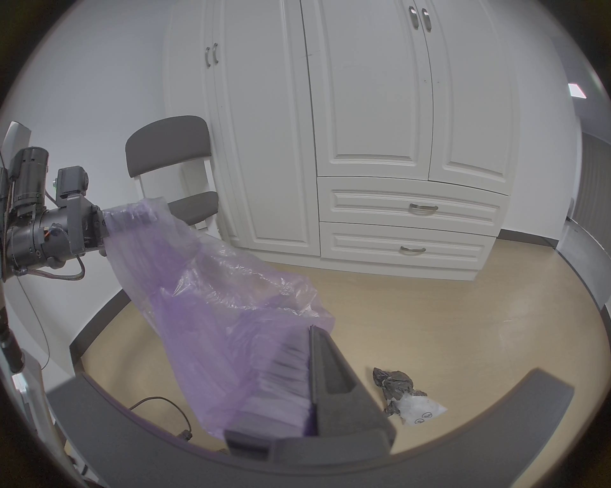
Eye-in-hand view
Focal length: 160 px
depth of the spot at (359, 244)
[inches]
26.8
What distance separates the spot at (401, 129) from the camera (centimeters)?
41.6
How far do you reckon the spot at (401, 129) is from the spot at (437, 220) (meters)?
0.355
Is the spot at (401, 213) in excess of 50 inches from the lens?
No.
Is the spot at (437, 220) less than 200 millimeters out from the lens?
No.
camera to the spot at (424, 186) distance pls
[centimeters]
48.1
